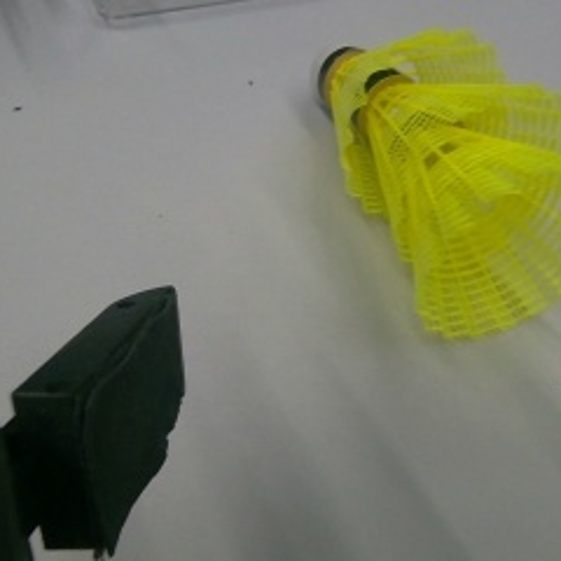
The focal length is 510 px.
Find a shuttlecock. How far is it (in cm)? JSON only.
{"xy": [435, 97], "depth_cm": 15.1}
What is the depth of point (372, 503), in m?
0.128
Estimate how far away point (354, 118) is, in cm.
16.6
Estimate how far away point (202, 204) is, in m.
0.181
